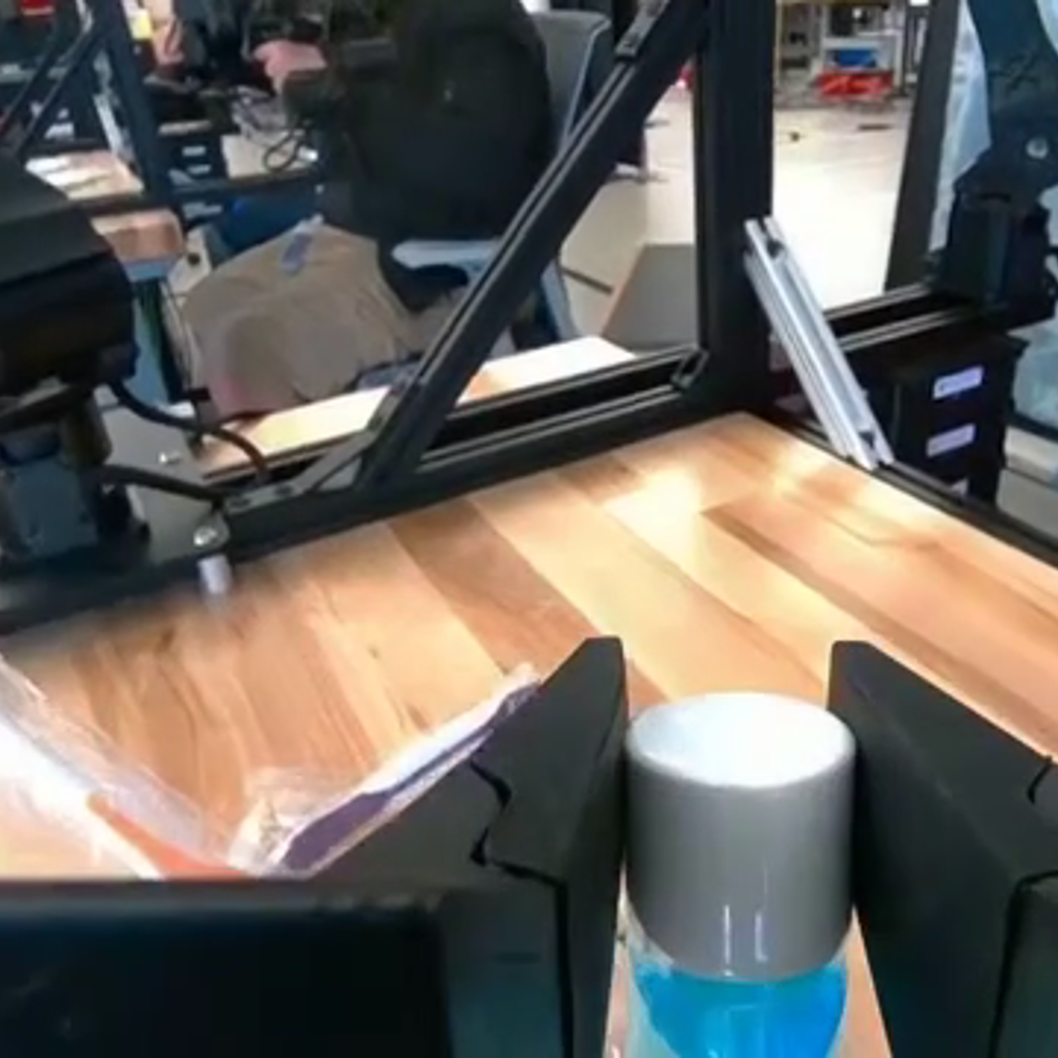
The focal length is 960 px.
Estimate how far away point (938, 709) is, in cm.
8.7
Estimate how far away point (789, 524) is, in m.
0.452
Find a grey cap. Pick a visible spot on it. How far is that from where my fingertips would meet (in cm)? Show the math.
Where the fingertips would meet: at (729, 703), depth ≈ 11.0 cm
Grey cap: at (742, 759), depth ≈ 8.8 cm
Ahead = object depth − fingertip depth = 8.8 − 11.0 = -2.2 cm
Right of the fingertips ≈ -0.1 cm
Down from the fingertips ≈ 0.2 cm
Total distance = √(ahead² + right² + down²) = √((-2.2)² + (-0.1)² + 0.2²) = 2.2 cm
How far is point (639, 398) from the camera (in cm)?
54.5
